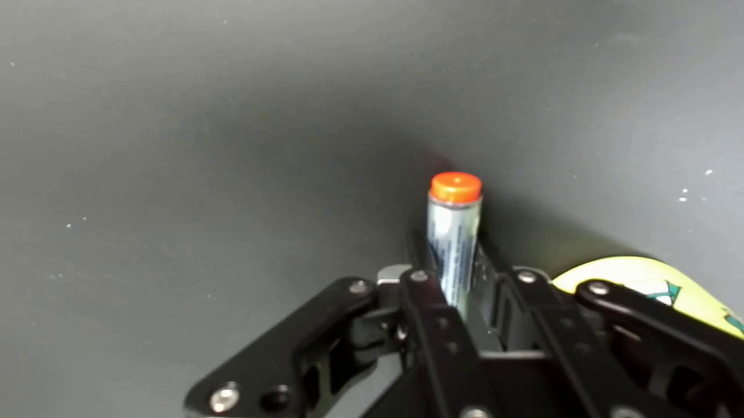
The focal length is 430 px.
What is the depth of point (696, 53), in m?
0.146
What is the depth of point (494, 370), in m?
0.091
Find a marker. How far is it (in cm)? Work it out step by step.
Location: (453, 212)
Edges: (428, 240), (474, 246)
Span in pixels = √((474 − 428)² + (246 − 240)²) = 46 px
Real span ≈ 1.7 cm
Distance from the camera = focal length × real span / span in pixels = 430 × 1.7 / 46 = 15.9 cm
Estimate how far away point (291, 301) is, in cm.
18.7
